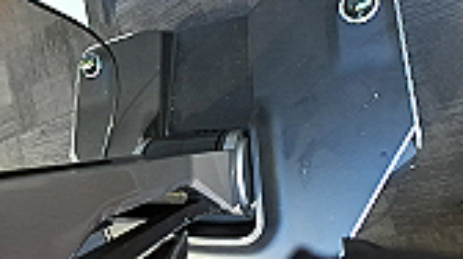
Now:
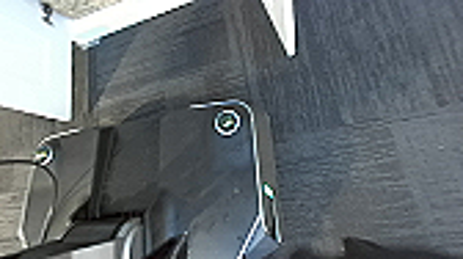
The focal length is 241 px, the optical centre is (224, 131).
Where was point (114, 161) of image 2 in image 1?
[181, 71]
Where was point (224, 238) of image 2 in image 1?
[359, 156]
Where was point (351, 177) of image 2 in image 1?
out of view
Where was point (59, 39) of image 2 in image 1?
out of view
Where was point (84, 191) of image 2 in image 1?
[149, 105]
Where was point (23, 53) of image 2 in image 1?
out of view
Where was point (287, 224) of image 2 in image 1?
hidden
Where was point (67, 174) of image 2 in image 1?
[124, 87]
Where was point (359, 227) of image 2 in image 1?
out of view
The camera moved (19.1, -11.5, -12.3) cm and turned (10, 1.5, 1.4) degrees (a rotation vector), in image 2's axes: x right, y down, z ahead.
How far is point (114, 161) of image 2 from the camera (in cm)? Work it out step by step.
In image 1: (181, 71)
Lens distortion: small
Without the rotation = (181, 71) rotated by (-10, -1.5, -1.4) degrees = (175, 115)
Disparity in x = 175 - 114 = 61 px
Pixels from centre = 175 - 224 = -49 px
Depth = (focal length · move right - pixels from centre · move ahead) / disparity = (241 · 19.1 - (-49) · (-12.3)) / 61 = (4603.1 - 602.7) / 61 = 4000.4 / 61 = 65.6 cm
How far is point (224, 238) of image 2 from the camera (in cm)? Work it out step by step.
In image 1: (359, 156)
Lens distortion: small
Without the rotation = (359, 156) rotated by (-10, -1.5, -1.4) degrees = (356, 196)
Disparity in x = 356 - 224 = 132 px
Pixels from centre = 356 - 224 = 132 px
Depth = (focal length · move right - pixels from centre · move ahead) / disparity = (241 · 19.1 - 132 · (-12.3)) / 132 = (4603.1 - (-1623.6)) / 132 = 6226.7 / 132 = 47.2 cm
